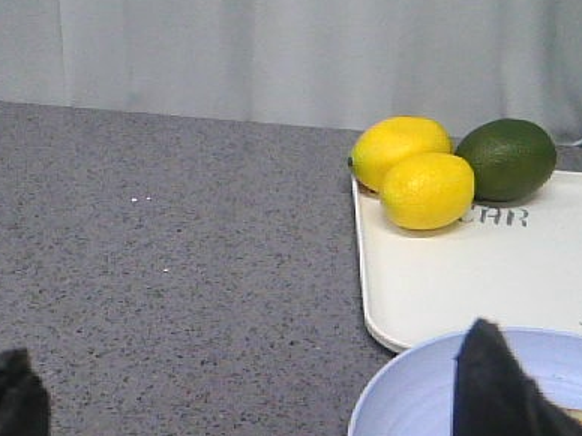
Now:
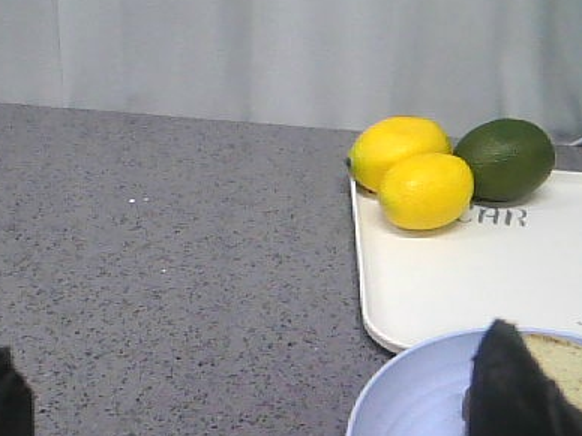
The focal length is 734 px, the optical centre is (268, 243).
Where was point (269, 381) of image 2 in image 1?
[271, 380]
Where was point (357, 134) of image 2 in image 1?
[359, 133]
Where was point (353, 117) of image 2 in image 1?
[354, 117]
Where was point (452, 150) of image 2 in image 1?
[453, 150]
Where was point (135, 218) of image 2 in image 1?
[137, 216]
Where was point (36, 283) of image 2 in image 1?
[38, 282]
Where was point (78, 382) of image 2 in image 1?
[80, 381]
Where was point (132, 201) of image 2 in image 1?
[134, 200]
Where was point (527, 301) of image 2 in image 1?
[527, 302]
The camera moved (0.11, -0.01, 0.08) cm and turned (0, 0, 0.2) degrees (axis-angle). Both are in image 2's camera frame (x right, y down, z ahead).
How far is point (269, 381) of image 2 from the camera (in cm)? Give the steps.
Same point in image 1: (271, 380)
Lens distortion: small
Corrected for the turn = (271, 380) rotated by (0, 0, -0.2) degrees = (271, 380)
Parallax in x = 271 - 269 = 2 px, too small to triangulate
Depth: about 41.8 cm
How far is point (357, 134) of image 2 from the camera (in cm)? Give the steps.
Same point in image 1: (359, 133)
Lens distortion: small
Corrected for the turn = (359, 133) rotated by (0, 0, -0.2) degrees = (359, 133)
Parallax in x = 359 - 357 = 2 px, too small to triangulate
Depth: about 73.4 cm
